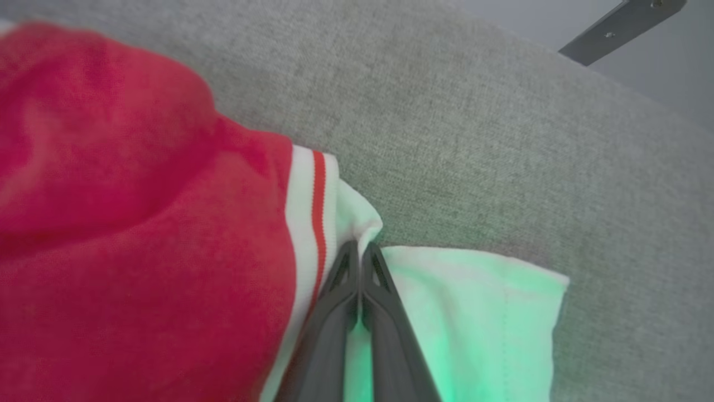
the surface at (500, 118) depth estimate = 11.4cm
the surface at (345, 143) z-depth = 10.1cm
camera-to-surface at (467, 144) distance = 11.0cm
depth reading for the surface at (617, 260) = 11.6cm
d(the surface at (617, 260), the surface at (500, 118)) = 8.0cm
